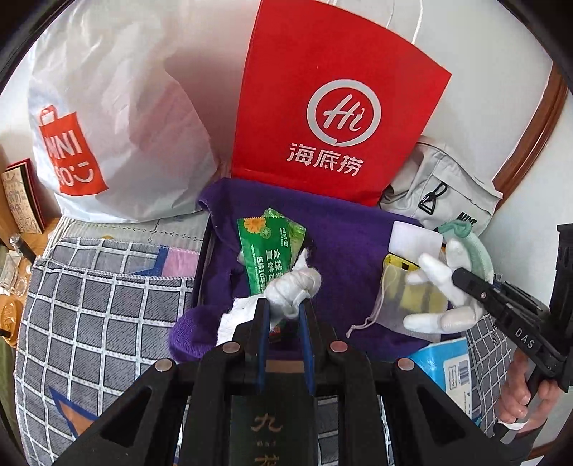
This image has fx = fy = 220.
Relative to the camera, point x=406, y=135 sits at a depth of 21.7 centimeters.
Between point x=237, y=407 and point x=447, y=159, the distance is 40.8 centimeters.
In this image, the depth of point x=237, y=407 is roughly 11.5 centimeters.
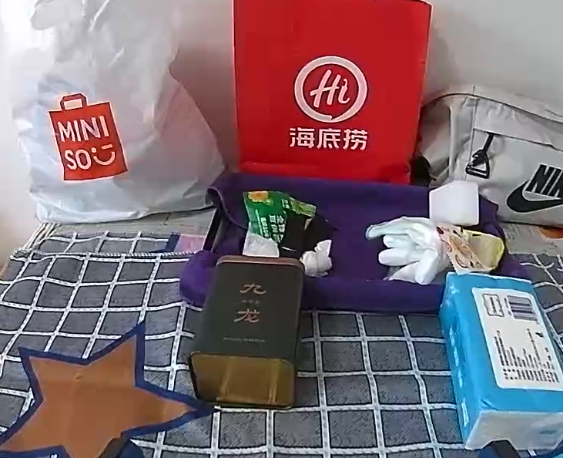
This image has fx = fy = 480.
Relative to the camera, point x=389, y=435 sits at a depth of 33.6 centimeters.
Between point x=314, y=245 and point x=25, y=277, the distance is 33.1 centimeters.
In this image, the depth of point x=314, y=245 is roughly 52.3 centimeters.
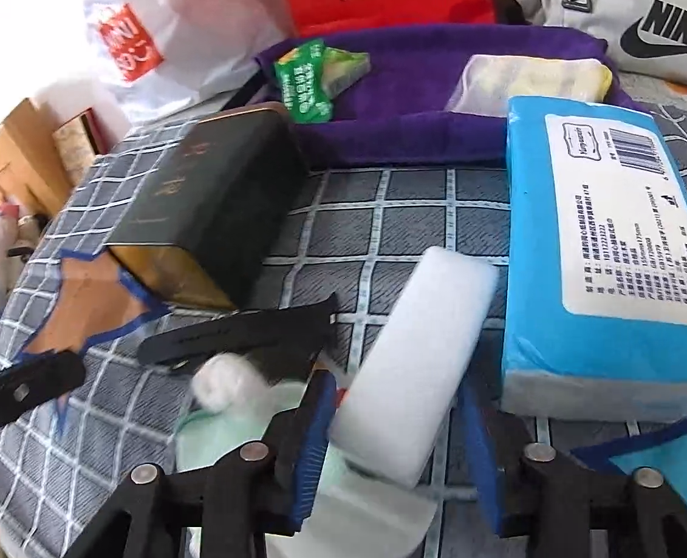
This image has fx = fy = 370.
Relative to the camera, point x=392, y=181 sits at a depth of 23.4 centimeters.
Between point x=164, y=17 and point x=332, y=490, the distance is 42.4 centimeters.
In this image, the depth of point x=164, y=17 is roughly 28.4 centimeters.
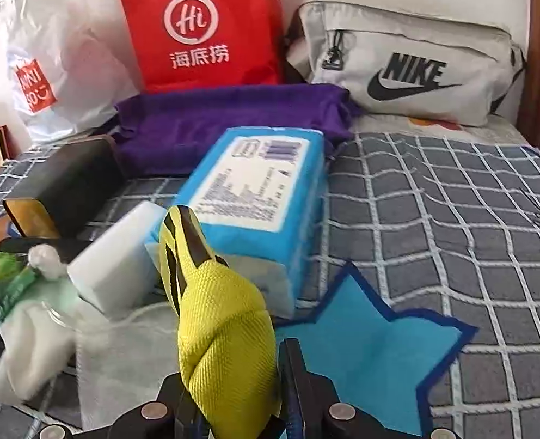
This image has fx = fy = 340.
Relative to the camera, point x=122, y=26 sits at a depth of 54.0 centimeters.
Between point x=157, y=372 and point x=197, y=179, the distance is 13.6 centimeters.
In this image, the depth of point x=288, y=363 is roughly 9.4 centimeters.
